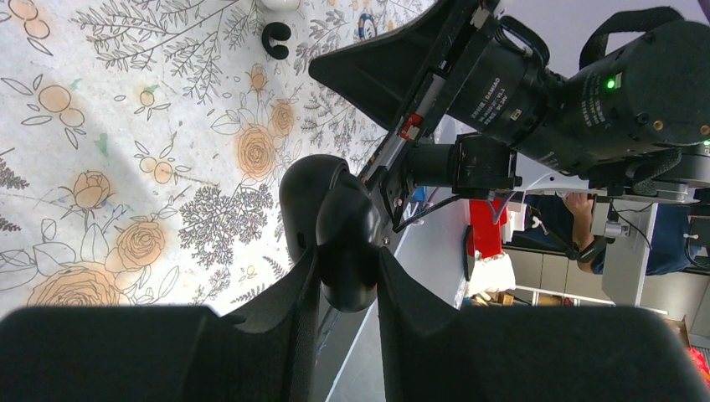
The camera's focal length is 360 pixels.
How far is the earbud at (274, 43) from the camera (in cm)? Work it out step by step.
Physical size ≈ 2.6 cm
Opposite edges: (273, 57), (278, 22)
Apparent size = √((278 - 273)² + (57 - 22)²) = 35 px
Depth = focal length · physical size / apparent size = 360 · 2.6 / 35 = 26.7 cm
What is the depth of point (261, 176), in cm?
28.2
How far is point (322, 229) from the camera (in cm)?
12.3
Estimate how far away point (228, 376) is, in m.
0.046
